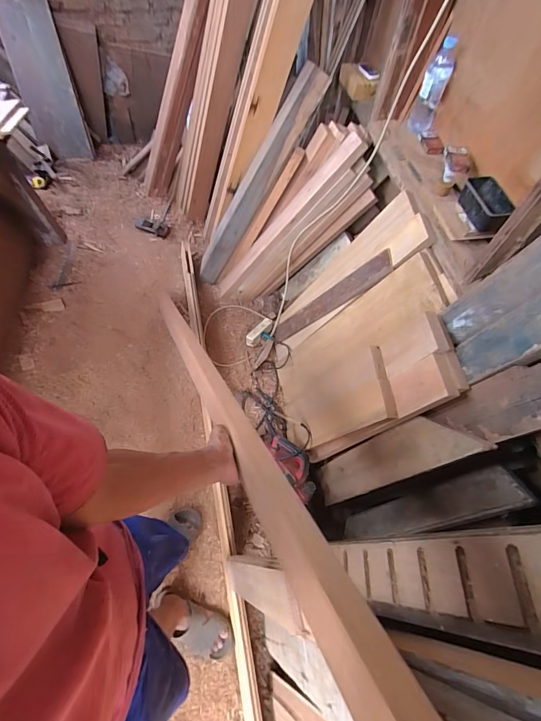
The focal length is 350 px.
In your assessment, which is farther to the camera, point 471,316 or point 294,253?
point 294,253

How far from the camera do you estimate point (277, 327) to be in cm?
155.5

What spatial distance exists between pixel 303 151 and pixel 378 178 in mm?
288

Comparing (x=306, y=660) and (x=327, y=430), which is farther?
(x=327, y=430)

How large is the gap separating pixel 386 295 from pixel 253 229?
711 millimetres

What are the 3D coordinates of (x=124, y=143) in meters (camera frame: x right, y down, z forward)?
(-0.909, -1.357, 2.178)

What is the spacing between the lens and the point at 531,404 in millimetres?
663

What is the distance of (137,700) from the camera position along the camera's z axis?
51.3cm

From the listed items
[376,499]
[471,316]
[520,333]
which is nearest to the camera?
[520,333]

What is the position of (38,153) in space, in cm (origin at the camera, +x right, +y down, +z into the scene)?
(-123.4, -110.1, 185.5)

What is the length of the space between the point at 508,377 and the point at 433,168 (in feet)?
2.181

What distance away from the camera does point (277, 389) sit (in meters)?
1.502

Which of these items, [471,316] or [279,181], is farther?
[279,181]

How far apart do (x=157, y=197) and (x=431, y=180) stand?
4.816 ft

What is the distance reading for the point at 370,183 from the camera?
1.257 metres

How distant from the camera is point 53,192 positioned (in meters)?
1.813

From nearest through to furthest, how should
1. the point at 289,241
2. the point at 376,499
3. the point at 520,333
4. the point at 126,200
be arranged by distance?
the point at 520,333 < the point at 376,499 < the point at 289,241 < the point at 126,200

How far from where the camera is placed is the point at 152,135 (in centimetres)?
205.2

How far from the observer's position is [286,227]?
1384 millimetres

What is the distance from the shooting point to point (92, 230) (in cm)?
183.6

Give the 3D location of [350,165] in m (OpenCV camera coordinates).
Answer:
(0.275, -0.669, 1.199)

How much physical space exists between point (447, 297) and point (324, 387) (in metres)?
0.517

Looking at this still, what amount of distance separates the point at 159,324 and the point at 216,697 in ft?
4.380
